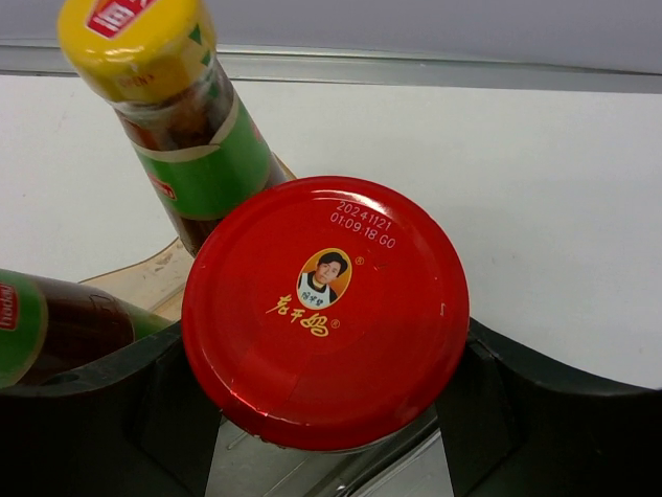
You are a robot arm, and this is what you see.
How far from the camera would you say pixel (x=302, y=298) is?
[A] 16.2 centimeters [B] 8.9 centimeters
[B] 8.9 centimeters

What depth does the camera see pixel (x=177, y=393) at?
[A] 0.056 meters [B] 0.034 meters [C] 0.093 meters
[C] 0.093 meters

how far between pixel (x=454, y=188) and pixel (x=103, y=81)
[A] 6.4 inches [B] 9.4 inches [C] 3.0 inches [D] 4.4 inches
[B] 9.4 inches

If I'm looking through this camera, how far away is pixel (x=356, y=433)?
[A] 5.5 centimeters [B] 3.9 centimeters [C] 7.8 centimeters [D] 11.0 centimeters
[C] 7.8 centimeters

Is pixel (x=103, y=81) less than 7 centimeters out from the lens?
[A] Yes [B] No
[B] No

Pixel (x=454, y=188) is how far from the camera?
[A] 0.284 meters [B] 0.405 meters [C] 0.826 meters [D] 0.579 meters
[A] 0.284 meters

